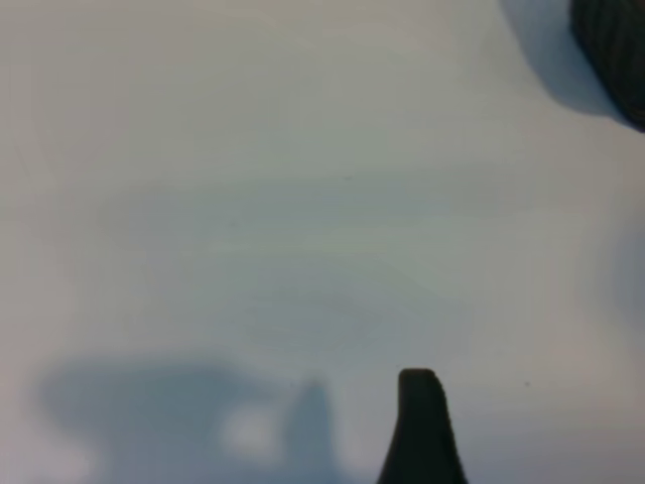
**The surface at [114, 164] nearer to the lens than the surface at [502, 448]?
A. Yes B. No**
B

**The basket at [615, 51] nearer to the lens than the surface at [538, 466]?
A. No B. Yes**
A

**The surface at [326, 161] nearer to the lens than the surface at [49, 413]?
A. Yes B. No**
B

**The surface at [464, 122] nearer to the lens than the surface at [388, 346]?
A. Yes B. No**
B

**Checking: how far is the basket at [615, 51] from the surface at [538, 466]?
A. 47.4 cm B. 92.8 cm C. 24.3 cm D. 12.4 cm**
C

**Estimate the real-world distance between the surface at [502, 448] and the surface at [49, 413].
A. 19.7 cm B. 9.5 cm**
A

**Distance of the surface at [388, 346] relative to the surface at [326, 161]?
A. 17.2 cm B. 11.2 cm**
B

